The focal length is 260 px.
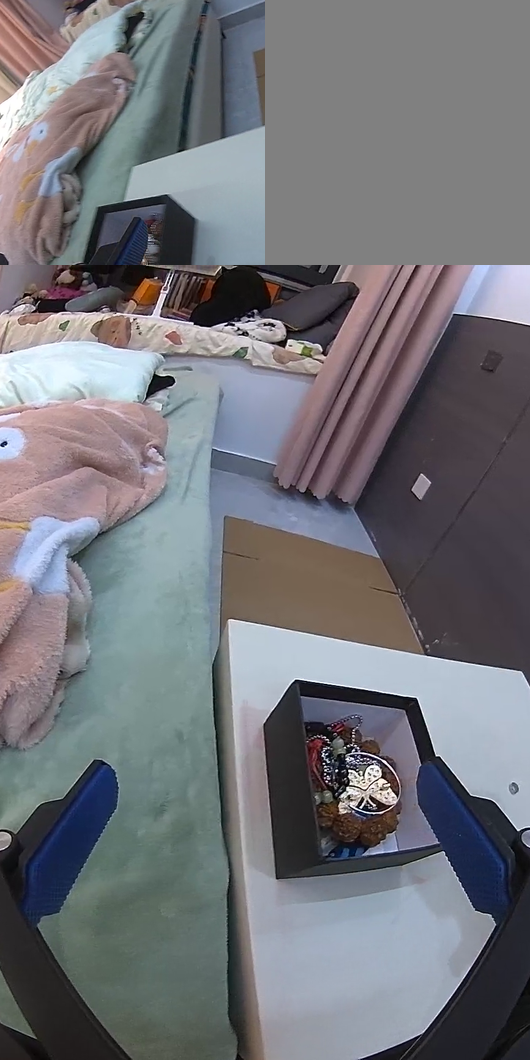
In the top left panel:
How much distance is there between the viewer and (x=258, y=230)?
0.700ft

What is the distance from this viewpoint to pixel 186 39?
88.4 cm

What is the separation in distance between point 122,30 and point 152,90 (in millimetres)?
410

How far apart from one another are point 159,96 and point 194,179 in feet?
1.022

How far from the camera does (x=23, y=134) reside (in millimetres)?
968

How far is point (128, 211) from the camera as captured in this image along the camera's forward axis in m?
0.290

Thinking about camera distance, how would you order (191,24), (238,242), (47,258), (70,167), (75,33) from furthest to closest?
(75,33)
(191,24)
(70,167)
(47,258)
(238,242)

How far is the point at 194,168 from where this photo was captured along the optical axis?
1.073ft

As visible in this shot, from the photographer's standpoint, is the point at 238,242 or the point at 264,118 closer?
the point at 238,242

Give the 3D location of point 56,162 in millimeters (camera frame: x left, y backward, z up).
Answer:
(152, -495, -54)

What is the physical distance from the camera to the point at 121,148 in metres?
0.497

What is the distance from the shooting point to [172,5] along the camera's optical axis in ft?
3.485

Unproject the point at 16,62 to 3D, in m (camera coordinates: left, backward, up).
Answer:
(1.152, -2.265, 0.662)

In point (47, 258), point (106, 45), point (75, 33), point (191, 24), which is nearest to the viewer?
point (47, 258)

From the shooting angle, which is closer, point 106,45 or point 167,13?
point 106,45

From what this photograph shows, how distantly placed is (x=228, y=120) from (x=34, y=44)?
1.788m

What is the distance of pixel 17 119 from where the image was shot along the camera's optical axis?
1.284 m

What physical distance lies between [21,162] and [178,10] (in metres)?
0.815

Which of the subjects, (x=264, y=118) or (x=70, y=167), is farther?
(x=264, y=118)

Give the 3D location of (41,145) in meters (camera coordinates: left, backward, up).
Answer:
(0.217, -0.585, -0.027)

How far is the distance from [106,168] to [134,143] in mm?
70

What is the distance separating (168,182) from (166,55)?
472 mm

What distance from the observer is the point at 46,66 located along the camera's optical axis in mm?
2212
